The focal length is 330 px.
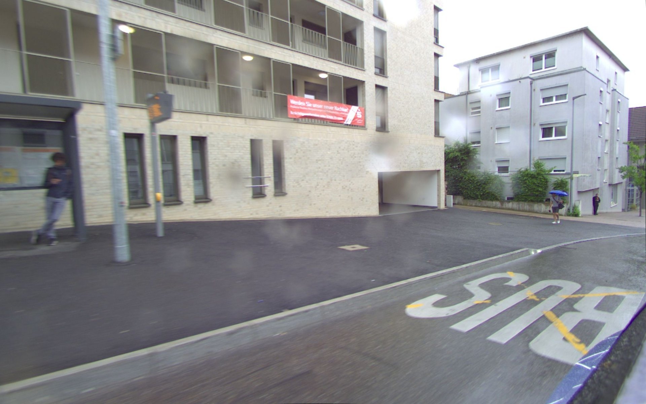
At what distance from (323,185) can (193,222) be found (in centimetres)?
637

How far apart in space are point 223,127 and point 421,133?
13.3 metres

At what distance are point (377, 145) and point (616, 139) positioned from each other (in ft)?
98.0

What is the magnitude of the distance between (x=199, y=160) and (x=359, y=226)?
6.75 meters

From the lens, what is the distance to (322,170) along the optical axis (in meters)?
15.2

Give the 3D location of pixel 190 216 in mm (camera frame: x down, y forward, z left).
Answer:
(608, 11206, 4310)

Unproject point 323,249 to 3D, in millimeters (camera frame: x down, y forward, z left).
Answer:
(1176, 8002, -117)

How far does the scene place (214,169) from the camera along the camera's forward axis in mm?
11727

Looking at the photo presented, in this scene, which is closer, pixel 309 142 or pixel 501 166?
pixel 309 142

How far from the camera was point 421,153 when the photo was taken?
20.8 metres

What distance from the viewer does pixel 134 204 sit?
33.6ft

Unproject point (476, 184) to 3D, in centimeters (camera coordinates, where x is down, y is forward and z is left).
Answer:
(-113, 2820, -1334)

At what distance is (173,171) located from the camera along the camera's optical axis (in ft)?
36.4

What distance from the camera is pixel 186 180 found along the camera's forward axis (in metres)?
11.1

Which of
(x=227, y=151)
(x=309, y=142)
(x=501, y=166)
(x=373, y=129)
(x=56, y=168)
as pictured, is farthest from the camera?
(x=501, y=166)

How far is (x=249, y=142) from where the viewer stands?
12672 mm

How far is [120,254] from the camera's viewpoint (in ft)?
18.3

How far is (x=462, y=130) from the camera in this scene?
107 ft

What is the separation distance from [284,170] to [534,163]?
24.1 metres

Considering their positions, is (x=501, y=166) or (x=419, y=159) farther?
(x=501, y=166)

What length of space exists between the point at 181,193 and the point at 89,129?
3042 mm

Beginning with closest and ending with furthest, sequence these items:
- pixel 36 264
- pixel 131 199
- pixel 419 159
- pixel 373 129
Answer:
pixel 36 264
pixel 131 199
pixel 373 129
pixel 419 159

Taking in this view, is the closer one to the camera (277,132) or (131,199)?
(131,199)
